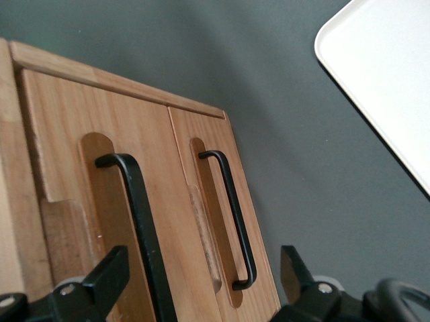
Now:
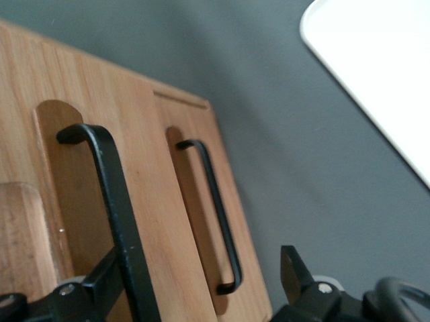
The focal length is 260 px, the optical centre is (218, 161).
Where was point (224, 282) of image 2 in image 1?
[239, 278]
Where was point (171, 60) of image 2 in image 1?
[191, 71]
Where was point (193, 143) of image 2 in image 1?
[212, 154]
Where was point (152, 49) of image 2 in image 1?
[172, 59]
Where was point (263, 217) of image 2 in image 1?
[274, 219]
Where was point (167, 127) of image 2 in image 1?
[190, 139]
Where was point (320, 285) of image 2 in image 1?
on the gripper
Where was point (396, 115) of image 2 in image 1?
[401, 130]
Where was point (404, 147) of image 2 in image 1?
[408, 160]
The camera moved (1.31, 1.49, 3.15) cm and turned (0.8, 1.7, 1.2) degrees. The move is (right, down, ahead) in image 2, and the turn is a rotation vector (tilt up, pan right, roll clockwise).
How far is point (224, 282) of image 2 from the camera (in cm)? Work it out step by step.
In image 1: (239, 278)
Lens distortion: small
Without the rotation = (239, 278) rotated by (-0.8, -1.7, -1.2) degrees = (234, 282)
Disparity in x = 234 - 224 = 10 px
Pixels from centre = 234 - 218 = 16 px
Depth = (focal length * move right - pixels from centre * move ahead) / disparity = (260 * 1.31 - 16 * 3.15) / 10 = (340.6 - 50.4) / 10 = 290.2 / 10 = 29.0 cm
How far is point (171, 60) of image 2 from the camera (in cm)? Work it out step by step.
In image 1: (191, 71)
Lens distortion: small
Without the rotation = (191, 71) rotated by (-0.8, -1.7, -1.2) degrees = (181, 75)
Disparity in y = 75 - 60 = 15 px
Pixels from centre = 75 - 161 = -86 px
Depth = (focal length * move down - pixels from centre * move ahead) / disparity = (260 * 1.49 - (-86) * 3.15) / 15 = (387.4 - (-270.9)) / 15 = 658.3 / 15 = 43.9 cm
